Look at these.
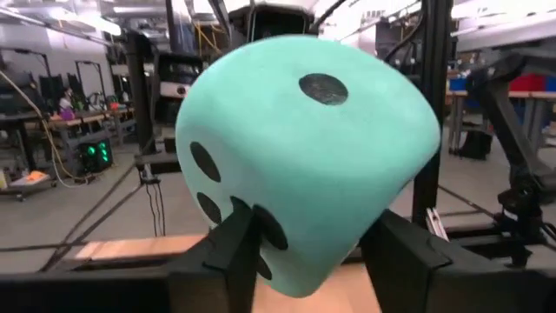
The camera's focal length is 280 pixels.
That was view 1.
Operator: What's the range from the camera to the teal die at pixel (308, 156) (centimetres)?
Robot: 7
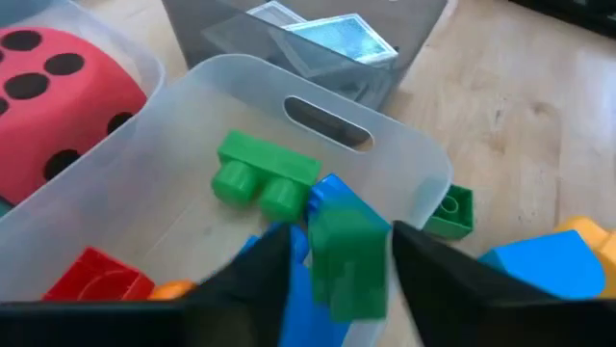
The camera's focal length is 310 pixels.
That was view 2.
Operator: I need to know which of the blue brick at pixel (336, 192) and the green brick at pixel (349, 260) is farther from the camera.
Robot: blue brick
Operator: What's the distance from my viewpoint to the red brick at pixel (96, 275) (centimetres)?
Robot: 15
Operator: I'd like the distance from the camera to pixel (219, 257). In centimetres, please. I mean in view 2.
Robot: 19
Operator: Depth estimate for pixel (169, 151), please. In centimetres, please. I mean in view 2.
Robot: 17
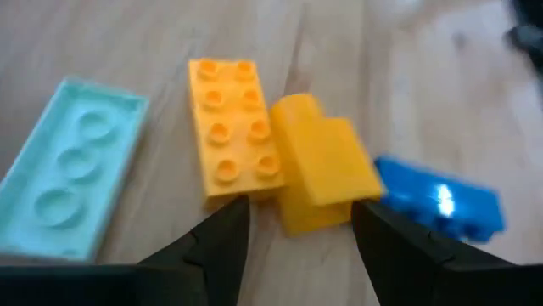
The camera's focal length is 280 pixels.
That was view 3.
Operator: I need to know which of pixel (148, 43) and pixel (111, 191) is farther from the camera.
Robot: pixel (148, 43)
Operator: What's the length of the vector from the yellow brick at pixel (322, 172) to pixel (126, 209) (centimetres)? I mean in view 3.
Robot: 8
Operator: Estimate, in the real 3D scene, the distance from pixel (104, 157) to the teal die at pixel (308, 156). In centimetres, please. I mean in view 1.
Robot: 525
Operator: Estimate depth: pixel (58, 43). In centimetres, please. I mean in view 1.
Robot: 453
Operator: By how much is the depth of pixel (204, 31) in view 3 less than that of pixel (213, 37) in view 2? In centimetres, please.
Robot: 7
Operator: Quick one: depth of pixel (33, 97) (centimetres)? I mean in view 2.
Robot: 14
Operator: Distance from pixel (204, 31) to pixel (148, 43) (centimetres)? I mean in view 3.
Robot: 3
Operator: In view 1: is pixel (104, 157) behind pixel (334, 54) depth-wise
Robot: Yes
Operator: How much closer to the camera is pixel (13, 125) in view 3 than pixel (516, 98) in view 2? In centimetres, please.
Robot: 21
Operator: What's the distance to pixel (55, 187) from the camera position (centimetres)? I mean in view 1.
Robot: 380
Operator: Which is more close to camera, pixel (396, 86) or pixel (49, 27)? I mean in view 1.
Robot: pixel (396, 86)
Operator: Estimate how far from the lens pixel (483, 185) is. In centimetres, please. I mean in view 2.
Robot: 25
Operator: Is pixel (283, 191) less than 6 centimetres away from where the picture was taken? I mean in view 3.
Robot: No
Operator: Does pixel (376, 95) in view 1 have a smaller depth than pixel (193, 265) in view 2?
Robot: Yes
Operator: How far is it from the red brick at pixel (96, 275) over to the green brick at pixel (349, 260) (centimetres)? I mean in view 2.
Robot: 12
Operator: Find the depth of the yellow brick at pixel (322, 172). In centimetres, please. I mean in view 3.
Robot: 10
